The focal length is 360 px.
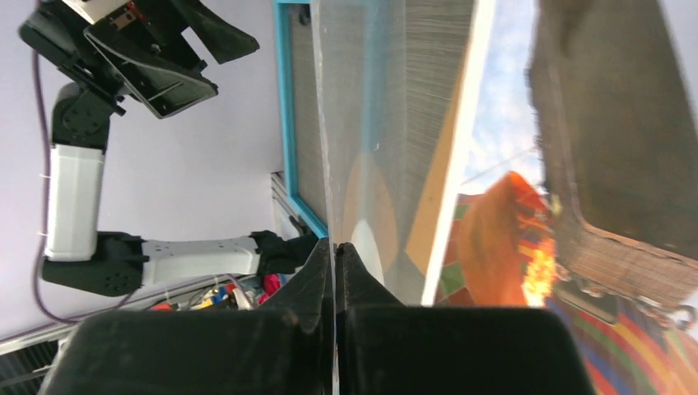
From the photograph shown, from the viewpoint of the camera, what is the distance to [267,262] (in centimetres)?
68.6

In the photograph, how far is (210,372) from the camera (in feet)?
0.098

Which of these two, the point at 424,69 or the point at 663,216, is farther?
the point at 424,69

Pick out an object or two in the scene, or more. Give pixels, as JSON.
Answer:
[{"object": "clear sheet", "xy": [354, 99]}]

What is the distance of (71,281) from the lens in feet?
1.639

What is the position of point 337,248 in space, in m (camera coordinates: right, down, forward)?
(-0.003, 0.017, 0.129)

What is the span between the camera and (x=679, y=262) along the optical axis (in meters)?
0.202

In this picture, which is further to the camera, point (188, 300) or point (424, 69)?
point (188, 300)

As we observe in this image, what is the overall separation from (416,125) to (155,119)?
0.647 metres

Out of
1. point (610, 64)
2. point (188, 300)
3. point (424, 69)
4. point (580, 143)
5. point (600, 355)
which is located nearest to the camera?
point (610, 64)

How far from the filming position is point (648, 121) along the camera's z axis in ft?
0.630

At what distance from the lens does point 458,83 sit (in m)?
0.297

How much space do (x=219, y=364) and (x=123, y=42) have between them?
1.278 feet

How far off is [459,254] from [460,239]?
0.018 metres

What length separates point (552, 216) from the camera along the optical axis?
10.31 inches

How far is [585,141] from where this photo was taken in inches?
8.79

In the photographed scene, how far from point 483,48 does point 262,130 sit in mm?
744

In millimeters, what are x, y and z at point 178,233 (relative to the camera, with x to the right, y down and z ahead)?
(-447, 84, 952)
